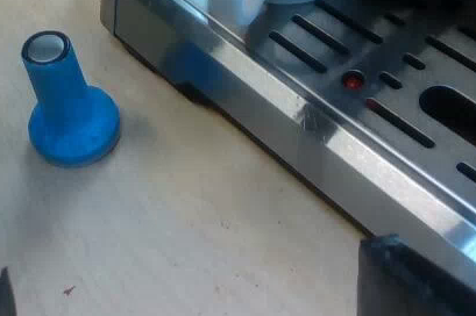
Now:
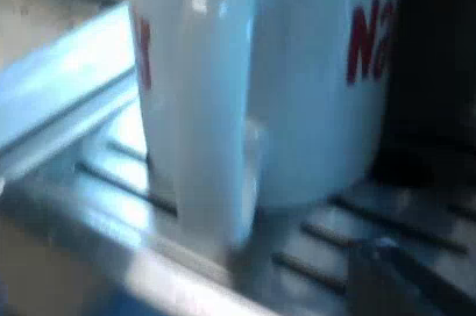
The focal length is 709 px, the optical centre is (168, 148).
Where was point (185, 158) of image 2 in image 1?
out of view
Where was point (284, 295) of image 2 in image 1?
[269, 57]
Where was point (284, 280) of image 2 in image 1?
[275, 48]
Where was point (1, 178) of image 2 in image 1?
out of view
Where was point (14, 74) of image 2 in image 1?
out of view
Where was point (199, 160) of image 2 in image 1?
out of view
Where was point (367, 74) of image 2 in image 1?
out of view
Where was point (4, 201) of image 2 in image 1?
out of view
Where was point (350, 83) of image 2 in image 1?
out of view
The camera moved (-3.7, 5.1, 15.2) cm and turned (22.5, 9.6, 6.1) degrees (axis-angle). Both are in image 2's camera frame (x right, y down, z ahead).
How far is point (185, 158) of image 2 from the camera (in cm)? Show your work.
Match in image 1: out of view, so can't triangulate
Estimated depth ≈ 15.7 cm
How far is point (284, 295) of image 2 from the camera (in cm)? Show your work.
Match in image 1: (269, 57)
Lens distortion: small
Corrected for the turn = (269, 57) rotated by (-22.5, -9.6, -6.1) degrees = (154, 336)
Parallax in x = 154 − 284 = -130 px
Pixels from centre = 154 − 168 = -14 px
Depth = (focal length × move right − pixels from centre × move ahead) / parallax = (709 × (-3.7) − (-14) × 15.2) / (-130) = (-2623.3 − (-212.8)) / (-130) = -2410.5 / (-130) = 18.5 cm
